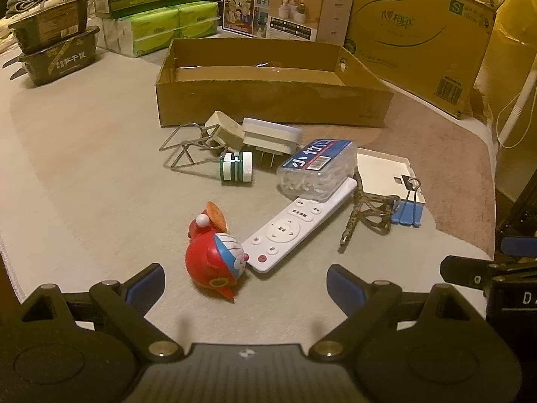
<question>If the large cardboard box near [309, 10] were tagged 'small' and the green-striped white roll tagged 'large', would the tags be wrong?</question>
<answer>Yes.</answer>
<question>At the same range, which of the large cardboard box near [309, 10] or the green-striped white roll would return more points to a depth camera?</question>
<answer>The large cardboard box.</answer>
